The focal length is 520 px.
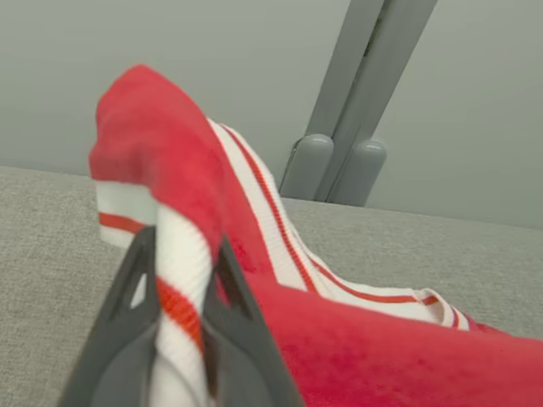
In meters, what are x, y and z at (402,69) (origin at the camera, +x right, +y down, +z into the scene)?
(0.127, -0.133, 0.548)

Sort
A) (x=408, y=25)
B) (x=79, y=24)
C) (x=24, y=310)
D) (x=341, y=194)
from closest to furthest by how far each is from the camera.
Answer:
1. (x=24, y=310)
2. (x=79, y=24)
3. (x=408, y=25)
4. (x=341, y=194)

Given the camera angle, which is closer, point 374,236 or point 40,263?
point 40,263

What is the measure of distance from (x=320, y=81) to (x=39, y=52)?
0.930 feet

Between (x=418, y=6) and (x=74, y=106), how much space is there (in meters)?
0.347

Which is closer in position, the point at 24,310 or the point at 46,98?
the point at 24,310

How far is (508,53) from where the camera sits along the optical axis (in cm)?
54.7

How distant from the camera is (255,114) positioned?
0.559 meters

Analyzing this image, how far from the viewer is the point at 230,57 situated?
0.511 meters

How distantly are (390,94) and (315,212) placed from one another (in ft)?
0.955

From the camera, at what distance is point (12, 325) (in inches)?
7.49

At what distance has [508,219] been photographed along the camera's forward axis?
2.311ft

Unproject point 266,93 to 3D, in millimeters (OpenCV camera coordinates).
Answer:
(-6, -114, 543)

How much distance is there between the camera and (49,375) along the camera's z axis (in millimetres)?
179

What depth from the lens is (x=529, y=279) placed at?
300mm

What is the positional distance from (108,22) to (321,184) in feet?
1.006

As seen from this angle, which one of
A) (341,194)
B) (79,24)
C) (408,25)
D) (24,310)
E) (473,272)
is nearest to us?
(24,310)

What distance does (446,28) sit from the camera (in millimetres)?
525

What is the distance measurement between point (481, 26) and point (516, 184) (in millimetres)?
220

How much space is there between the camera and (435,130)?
603 mm

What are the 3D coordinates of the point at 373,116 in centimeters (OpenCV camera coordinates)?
(10.6, -9.3, 58.3)

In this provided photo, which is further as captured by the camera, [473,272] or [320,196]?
[320,196]

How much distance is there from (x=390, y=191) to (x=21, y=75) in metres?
0.445
